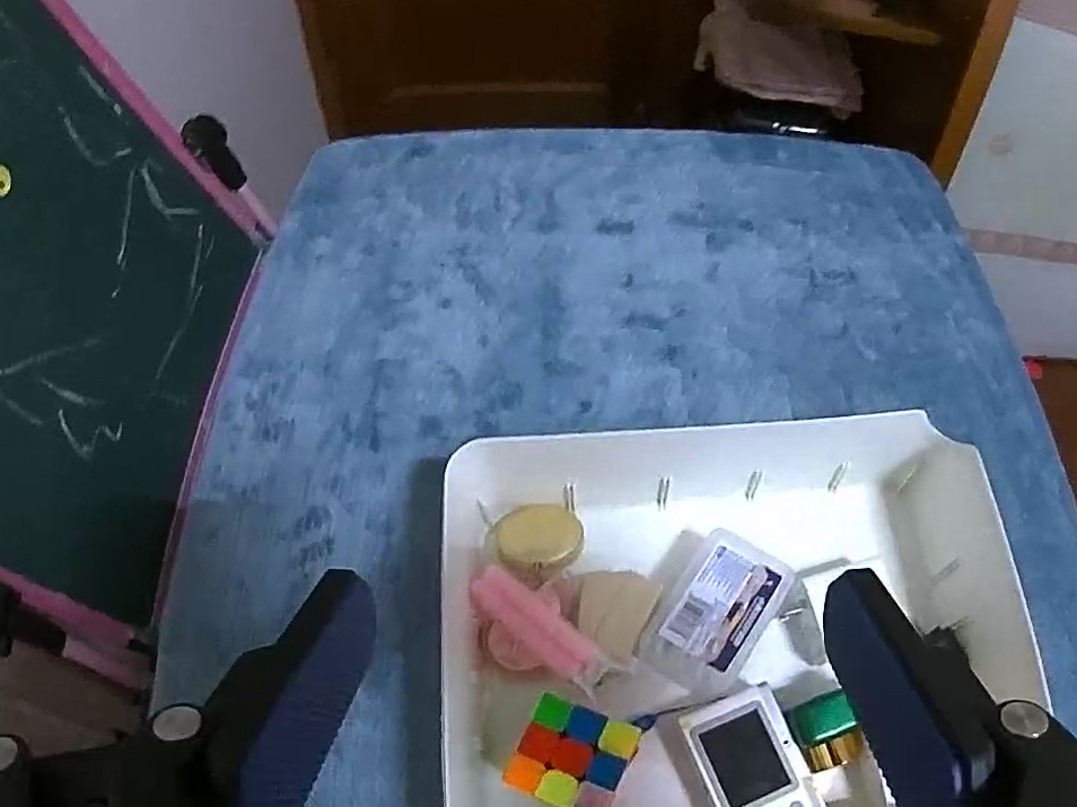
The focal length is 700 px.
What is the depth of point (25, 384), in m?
0.427
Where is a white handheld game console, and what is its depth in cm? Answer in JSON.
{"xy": [755, 765], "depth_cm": 32.7}
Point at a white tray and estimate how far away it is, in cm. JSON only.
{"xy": [987, 511], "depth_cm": 35.2}
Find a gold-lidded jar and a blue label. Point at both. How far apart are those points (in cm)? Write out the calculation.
Gold-lidded jar: pixel (537, 536), depth ≈ 40.6 cm
Blue label: pixel (721, 596), depth ≈ 37.4 cm
Offset in the image plane ≈ 10.9 cm
Depth offset = 40.6 - 37.4 = 3.2 cm
Total distance = sqrt(offset in the image plane^2 + depth offset^2) = sqrt(10.9^2 + 3.2^2) = 11.4 cm
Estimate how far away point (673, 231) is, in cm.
58.7
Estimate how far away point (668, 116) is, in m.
1.561
